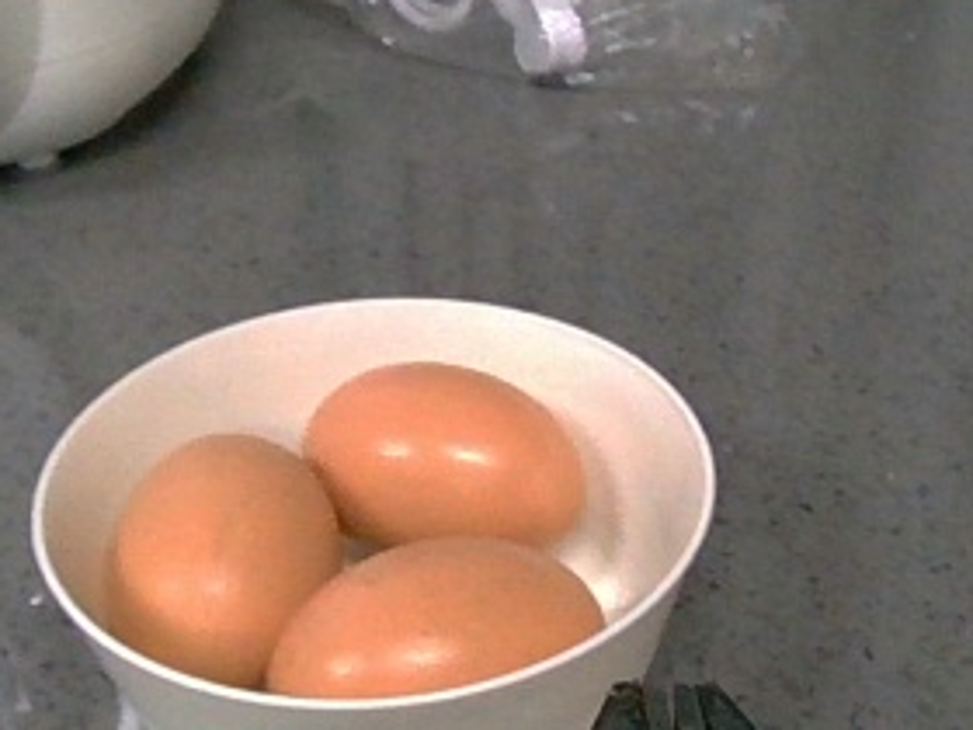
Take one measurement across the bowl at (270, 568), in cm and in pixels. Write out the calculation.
Physical span ≈ 10.9 cm
Edge pixels: (43, 568), (686, 568)
Span in pixels = 686 - 43 = 643 px
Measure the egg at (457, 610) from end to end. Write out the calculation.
Physical span ≈ 5.1 cm
Edge pixels: (283, 636), (589, 592)
Span in pixels = √((589 - 283)² + (636 - 592)²) = 309 px
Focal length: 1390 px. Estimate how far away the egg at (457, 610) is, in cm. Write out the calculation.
Distance from the camera = focal length · physical span / span in pixels = 1390 · 5.1 / 309 = 22.9 cm
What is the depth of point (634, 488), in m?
0.269
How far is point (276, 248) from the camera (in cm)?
42.5
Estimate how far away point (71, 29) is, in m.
0.431
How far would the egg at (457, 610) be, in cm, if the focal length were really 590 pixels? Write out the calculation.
Distance from the camera = focal length · physical span / span in pixels = 590 · 5.1 / 309 = 9.7 cm
